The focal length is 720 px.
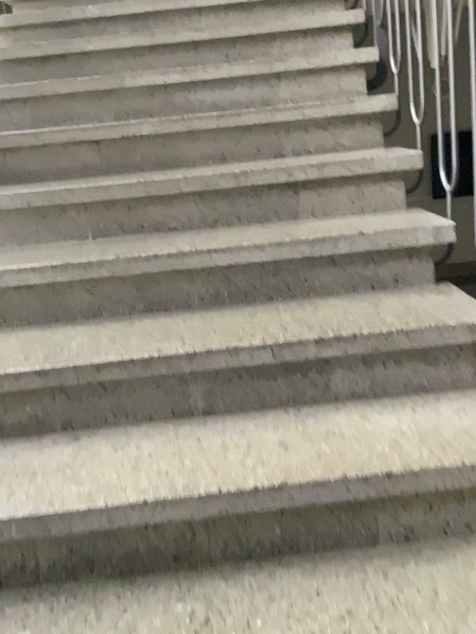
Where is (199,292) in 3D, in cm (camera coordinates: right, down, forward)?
(-10, -6, 182)

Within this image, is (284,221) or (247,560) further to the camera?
(284,221)

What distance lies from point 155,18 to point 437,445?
2416 mm

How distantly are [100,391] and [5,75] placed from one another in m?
1.80

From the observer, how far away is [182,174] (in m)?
2.05

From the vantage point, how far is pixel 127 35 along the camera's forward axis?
2943 mm

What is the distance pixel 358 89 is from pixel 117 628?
1.96 meters

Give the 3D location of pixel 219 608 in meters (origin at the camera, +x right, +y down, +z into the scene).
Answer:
(-0.03, 0.48, 1.24)

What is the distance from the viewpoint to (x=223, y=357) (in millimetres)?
1536

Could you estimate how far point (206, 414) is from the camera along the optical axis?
5.20 feet

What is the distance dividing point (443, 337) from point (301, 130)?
3.42 feet

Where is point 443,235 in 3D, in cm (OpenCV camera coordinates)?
(52, -21, 183)

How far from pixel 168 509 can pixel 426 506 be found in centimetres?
46

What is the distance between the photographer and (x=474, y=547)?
1.32 metres

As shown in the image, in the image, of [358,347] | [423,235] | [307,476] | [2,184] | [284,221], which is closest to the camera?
[307,476]

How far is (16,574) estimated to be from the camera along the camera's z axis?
1321 mm

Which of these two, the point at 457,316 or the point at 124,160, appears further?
the point at 124,160

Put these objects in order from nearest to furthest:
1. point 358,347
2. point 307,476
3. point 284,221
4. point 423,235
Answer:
point 307,476, point 358,347, point 423,235, point 284,221

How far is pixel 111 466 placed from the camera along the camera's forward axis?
1.42m

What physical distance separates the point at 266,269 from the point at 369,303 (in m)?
0.27

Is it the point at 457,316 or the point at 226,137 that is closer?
the point at 457,316

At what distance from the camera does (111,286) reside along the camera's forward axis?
5.94ft

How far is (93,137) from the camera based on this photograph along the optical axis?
234 centimetres
